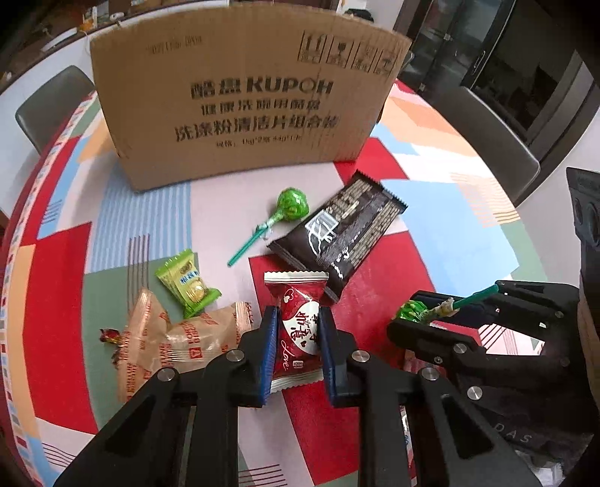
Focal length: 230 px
I want to know how far pixel (447, 128) is from the camera.
Answer: roughly 386 mm
Tell me if pixel (178, 242) is beyond 200 mm from the camera.
Answer: no
For this photo, is pixel (217, 246) or pixel (188, 72) closer to the camera?
Answer: pixel (188, 72)
Looking at this photo, is pixel (374, 197) or pixel (350, 374) farther from where the picture was taken?
Answer: pixel (374, 197)
How far into the scene is pixel (295, 290), counting from the camera?
Answer: roughly 119 mm
